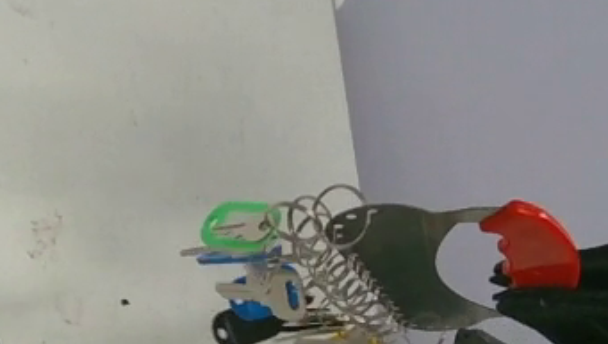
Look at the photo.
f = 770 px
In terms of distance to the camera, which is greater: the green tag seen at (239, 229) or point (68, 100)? Point (68, 100)
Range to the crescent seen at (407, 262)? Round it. Approximately 30 centimeters
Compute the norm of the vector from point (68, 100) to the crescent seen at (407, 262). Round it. Approximately 28 centimeters
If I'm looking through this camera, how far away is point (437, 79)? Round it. Approximately 96 centimeters
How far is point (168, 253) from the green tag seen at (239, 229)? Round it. Approximately 24 centimeters
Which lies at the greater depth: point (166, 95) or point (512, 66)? Point (512, 66)
